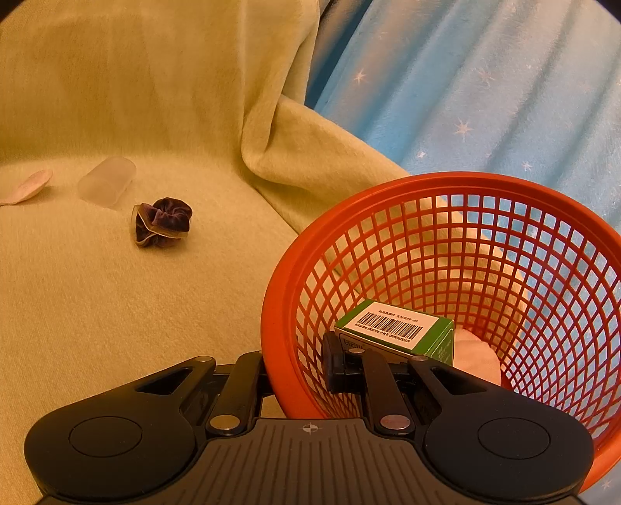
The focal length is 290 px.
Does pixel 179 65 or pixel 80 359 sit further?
pixel 179 65

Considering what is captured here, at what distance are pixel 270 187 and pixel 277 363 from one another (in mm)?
368

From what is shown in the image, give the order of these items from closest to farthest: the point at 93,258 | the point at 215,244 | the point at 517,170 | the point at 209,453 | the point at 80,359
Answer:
the point at 209,453 < the point at 80,359 < the point at 93,258 < the point at 215,244 < the point at 517,170

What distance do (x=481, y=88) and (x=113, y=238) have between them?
565 mm

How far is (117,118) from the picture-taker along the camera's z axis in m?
0.343

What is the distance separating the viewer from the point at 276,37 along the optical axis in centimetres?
40.0

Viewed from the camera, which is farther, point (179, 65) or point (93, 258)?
point (179, 65)

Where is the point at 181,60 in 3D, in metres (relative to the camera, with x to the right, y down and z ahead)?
(-0.208, -0.320, 0.349)

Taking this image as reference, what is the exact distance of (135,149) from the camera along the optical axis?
352 millimetres

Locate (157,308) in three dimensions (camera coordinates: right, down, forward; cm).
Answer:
(-11.6, 4.1, 19.2)

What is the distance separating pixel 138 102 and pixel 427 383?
1.692 feet

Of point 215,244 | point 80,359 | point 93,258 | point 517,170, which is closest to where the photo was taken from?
point 80,359

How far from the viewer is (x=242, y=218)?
34.2 cm

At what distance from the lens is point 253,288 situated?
260 millimetres

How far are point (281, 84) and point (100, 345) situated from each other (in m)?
0.494

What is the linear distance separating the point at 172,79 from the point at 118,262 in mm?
349

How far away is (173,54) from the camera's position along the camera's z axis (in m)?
0.334

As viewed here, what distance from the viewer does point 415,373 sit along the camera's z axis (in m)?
0.070

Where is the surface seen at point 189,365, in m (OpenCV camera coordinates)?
(-0.034, 0.032, 0.072)

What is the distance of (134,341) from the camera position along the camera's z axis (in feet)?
0.531

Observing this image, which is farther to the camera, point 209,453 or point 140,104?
point 140,104

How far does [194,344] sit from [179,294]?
0.048 meters

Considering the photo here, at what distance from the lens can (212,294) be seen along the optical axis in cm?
22.9
